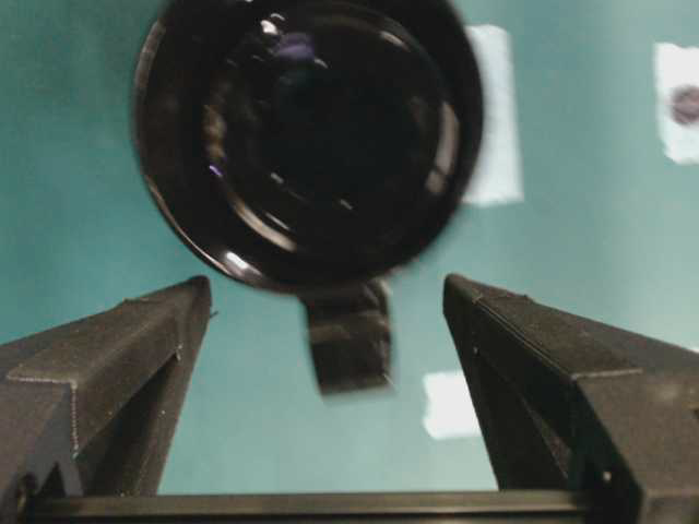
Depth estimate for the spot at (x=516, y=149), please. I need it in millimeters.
197 millimeters
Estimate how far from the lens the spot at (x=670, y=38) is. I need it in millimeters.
189 millimeters
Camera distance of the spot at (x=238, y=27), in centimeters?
16.9 centimeters
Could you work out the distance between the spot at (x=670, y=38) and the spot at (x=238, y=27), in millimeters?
117 millimeters
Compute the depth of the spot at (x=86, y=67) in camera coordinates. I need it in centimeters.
20.9 centimeters
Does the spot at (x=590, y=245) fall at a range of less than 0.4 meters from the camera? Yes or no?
yes
